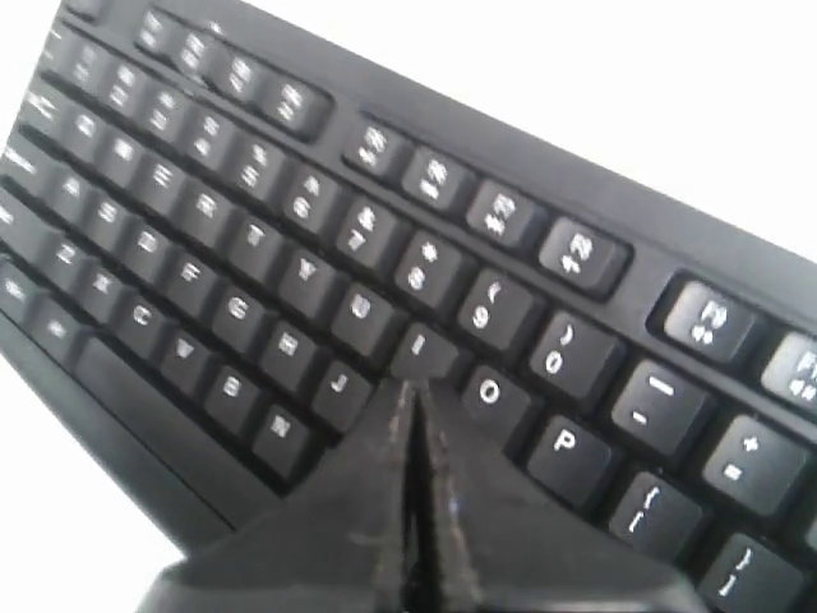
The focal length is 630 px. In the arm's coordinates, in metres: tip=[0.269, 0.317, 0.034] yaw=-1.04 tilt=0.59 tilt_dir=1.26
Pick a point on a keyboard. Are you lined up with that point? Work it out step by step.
Keyboard: at (257, 226)
Spot straight below the gripper: (458, 436)
Gap right in the image ≈ -0.058 m
Gap up in the image ≈ 0.051 m
Image right, in the arm's axes = (cos(yaw), sin(yaw)) = (cos(-1.04), sin(-1.04)) = (0.506, -0.862)
Image up, in the arm's axes = (-sin(yaw), cos(yaw)) = (0.862, 0.506)
Move = gap right × image right + gap up × image up = -0.058 × (0.506, -0.862) + 0.051 × (0.862, 0.506) = (0.015, 0.076) m
New position = tip + move = (0.269, 0.317) + (0.015, 0.076) = (0.284, 0.393) m
Length of the move = √(0.015² + 0.076²) = 0.077 m
Lined up (within 0.02 m)? 0.077 ≥ 0.02, so no
